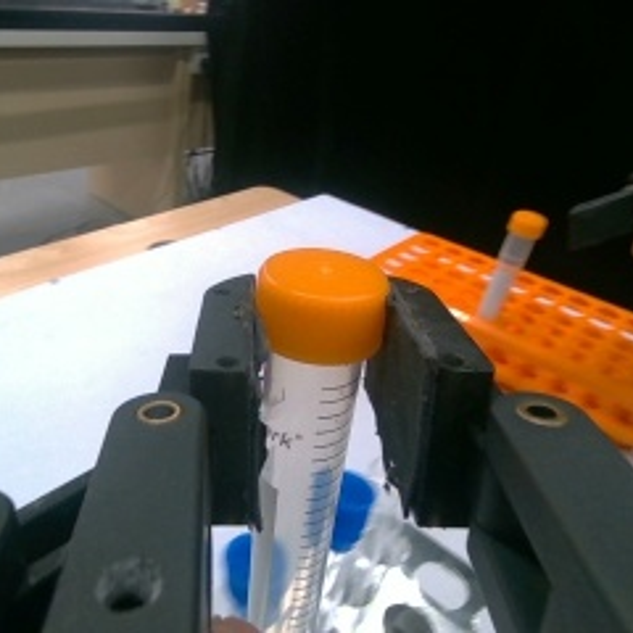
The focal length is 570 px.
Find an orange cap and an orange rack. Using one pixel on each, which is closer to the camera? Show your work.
Orange cap: pixel (307, 336), depth ≈ 9.3 cm
Orange rack: pixel (571, 349), depth ≈ 40.1 cm
Compare the depths: 9.3 < 40.1
Closer: orange cap
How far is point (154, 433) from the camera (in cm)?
6.8
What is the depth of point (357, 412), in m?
0.395
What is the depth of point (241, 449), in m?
0.079
